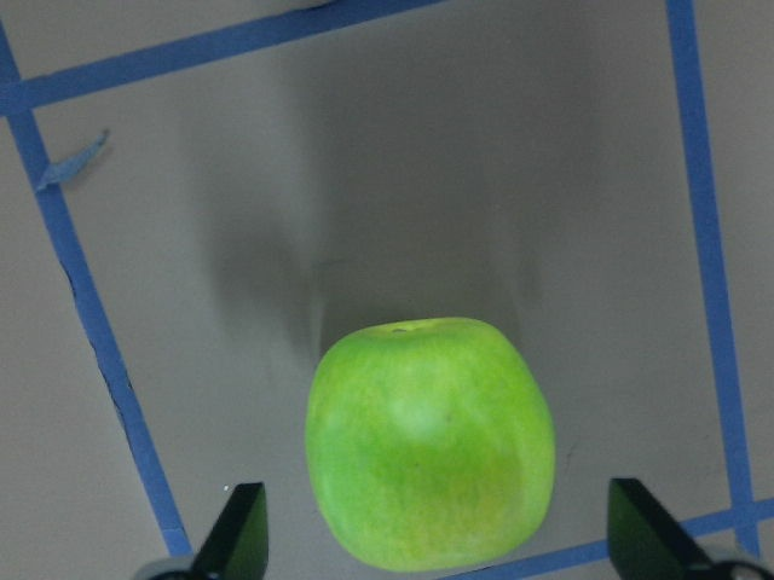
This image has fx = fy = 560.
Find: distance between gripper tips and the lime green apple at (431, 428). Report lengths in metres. 0.018 m
